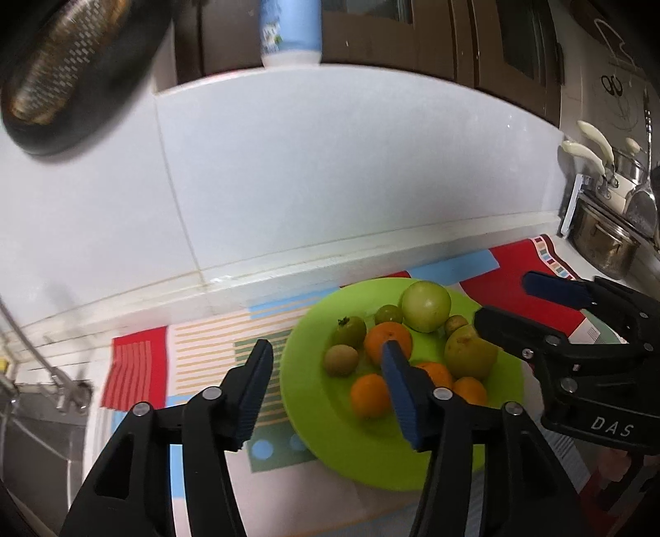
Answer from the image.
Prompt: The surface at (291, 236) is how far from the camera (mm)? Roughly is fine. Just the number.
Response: 258

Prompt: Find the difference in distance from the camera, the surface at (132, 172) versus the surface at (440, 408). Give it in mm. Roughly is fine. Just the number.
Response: 92

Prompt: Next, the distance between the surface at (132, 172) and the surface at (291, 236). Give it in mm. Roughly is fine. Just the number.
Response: 176

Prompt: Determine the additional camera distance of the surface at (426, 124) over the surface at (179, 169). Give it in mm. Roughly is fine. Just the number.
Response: 39

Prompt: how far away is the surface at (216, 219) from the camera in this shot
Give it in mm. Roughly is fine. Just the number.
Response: 221

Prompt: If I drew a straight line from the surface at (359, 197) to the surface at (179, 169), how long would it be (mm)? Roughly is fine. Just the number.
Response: 180

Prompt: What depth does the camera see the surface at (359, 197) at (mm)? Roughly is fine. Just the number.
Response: 253

